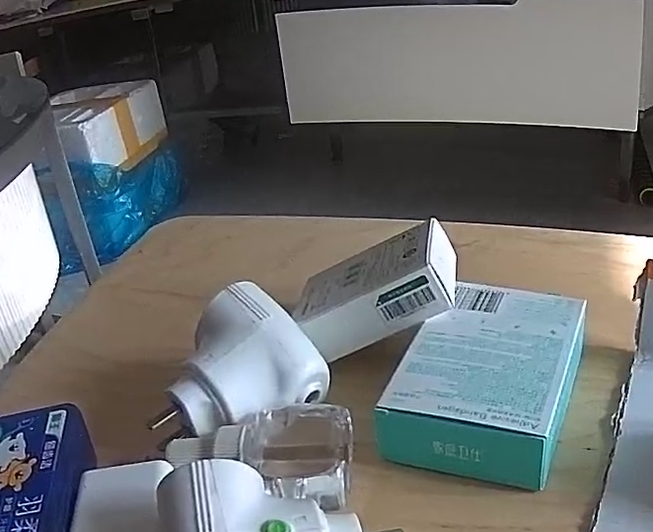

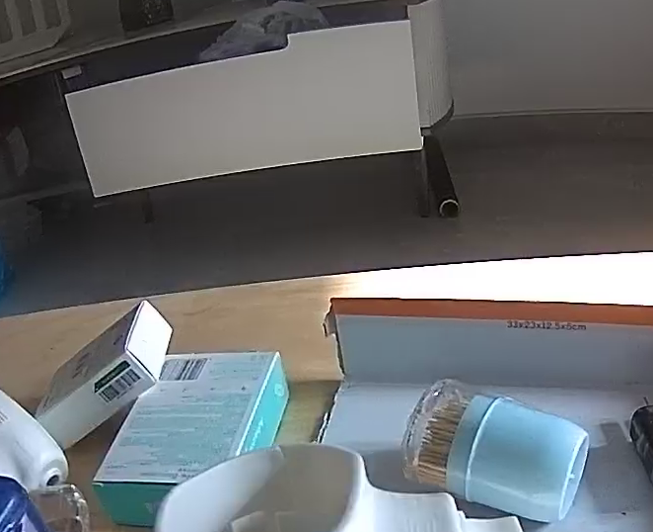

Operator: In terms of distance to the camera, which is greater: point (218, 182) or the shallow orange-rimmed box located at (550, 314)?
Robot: Point (218, 182).
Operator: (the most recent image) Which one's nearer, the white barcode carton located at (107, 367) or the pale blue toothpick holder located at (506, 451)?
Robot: The pale blue toothpick holder.
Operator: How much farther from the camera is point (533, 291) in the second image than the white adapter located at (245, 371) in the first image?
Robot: 14.7 cm.
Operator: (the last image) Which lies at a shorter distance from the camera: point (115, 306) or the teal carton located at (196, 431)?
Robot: The teal carton located at (196, 431).
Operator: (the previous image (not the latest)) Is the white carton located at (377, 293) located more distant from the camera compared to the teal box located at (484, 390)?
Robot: Yes.
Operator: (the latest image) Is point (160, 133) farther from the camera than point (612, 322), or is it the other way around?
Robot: Point (160, 133).
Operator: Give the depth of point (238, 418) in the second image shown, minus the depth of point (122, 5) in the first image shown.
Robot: -102.5 cm.
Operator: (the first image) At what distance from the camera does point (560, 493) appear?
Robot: 25.9 cm.
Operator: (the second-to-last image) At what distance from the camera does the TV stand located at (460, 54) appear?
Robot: 110.8 cm.
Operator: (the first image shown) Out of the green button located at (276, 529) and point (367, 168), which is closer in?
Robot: The green button located at (276, 529).
